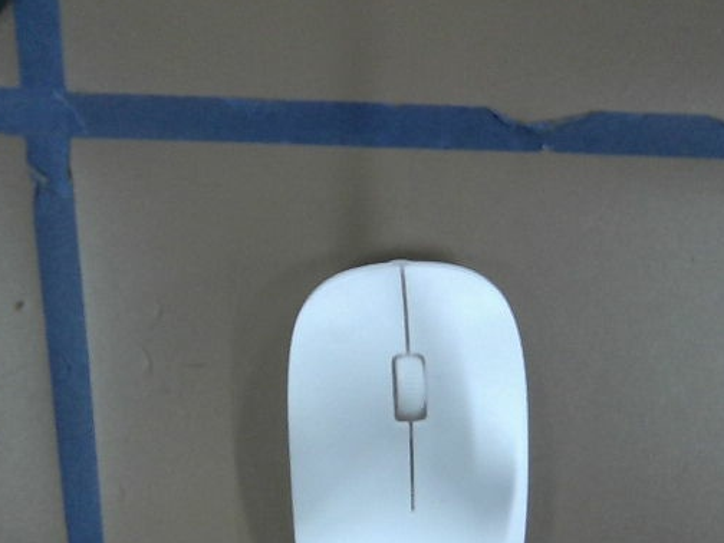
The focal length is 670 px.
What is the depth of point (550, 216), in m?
0.165
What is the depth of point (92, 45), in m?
0.149
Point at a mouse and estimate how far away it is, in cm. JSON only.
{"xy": [408, 388], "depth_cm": 15.6}
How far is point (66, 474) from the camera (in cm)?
18.1
